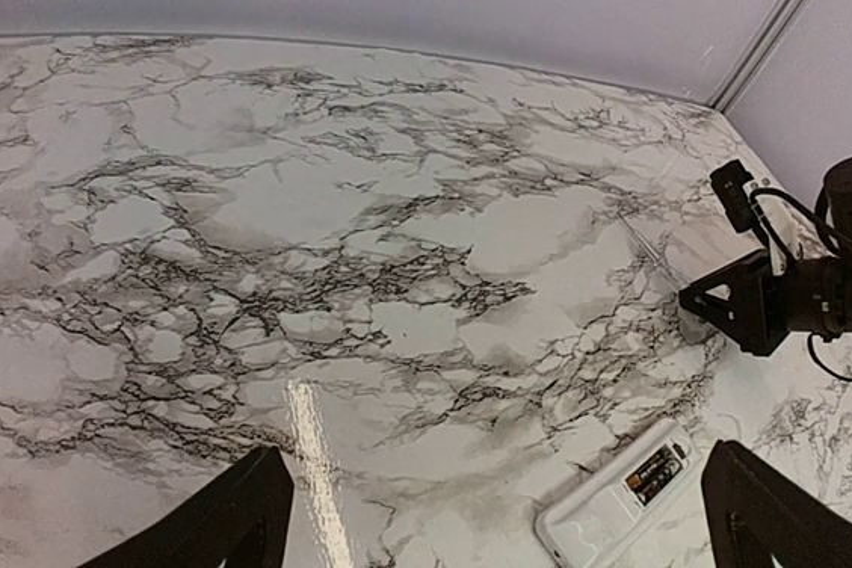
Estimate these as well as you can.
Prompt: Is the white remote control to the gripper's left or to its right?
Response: That's right.

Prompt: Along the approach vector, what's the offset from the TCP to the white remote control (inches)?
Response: 3.7 inches from the fingertips.

